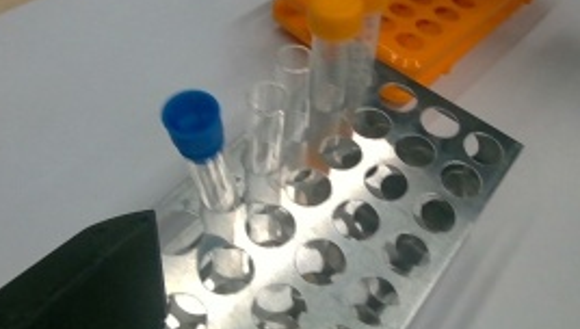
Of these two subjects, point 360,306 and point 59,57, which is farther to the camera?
point 59,57

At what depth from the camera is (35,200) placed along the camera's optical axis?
10.48 inches

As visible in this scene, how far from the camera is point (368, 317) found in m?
0.159

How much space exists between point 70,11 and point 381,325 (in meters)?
0.319

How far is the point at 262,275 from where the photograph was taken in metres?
0.166

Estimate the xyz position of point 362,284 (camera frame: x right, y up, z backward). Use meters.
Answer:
(0.026, -0.044, -0.166)

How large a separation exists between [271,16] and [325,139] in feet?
0.648

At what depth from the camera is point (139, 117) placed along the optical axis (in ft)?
0.999

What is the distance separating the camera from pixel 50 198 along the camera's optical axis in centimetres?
26.8

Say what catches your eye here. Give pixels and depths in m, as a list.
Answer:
- steel rack (345, 260): 0.171 m

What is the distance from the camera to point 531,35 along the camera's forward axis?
1.261 feet

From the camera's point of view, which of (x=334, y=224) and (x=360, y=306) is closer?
(x=360, y=306)

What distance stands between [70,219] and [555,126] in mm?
318

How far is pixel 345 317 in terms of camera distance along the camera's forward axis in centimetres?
15.8

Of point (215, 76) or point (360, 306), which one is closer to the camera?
point (360, 306)

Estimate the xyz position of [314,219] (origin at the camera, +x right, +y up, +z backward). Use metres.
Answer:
(0.010, -0.021, -0.181)

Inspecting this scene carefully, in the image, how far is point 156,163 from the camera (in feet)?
0.935

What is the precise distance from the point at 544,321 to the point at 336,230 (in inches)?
5.75
